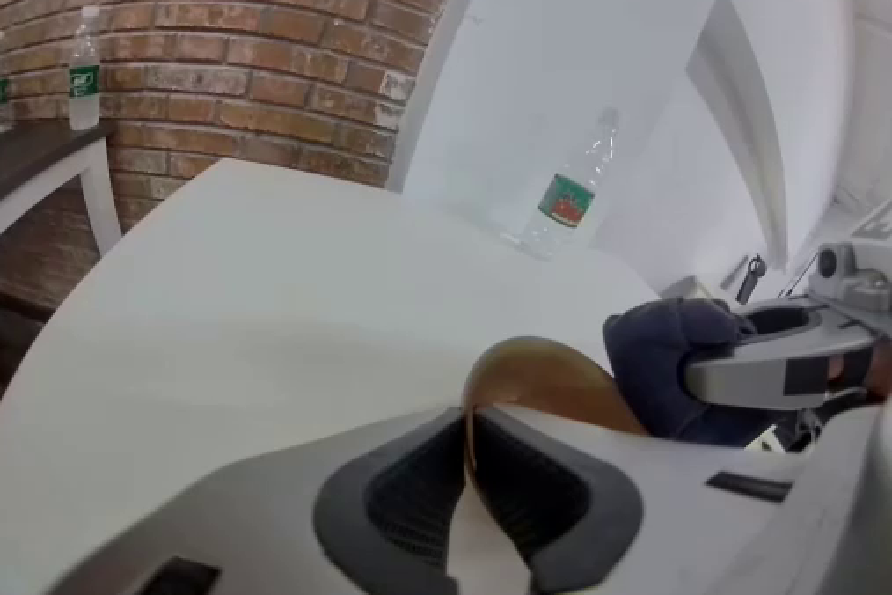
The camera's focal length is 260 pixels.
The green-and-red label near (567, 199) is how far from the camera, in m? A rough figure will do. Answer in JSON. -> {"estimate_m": 0.32}
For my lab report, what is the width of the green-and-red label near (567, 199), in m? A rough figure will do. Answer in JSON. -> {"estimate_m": 0.06}
